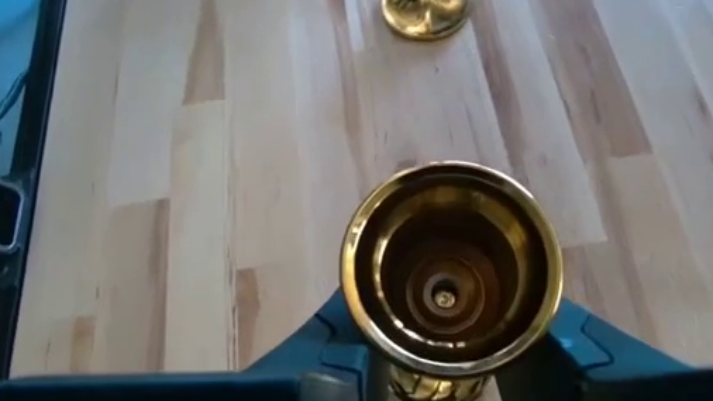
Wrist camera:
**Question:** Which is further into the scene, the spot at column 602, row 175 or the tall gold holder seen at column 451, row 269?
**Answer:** spot at column 602, row 175

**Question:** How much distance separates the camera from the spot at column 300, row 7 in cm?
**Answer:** 35.3

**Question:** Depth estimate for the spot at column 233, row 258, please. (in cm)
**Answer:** 29.0

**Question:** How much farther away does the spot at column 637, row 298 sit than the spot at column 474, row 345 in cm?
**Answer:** 16.6

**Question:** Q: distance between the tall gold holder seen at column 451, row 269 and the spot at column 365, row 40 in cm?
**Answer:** 27.9

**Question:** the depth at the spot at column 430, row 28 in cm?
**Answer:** 31.8

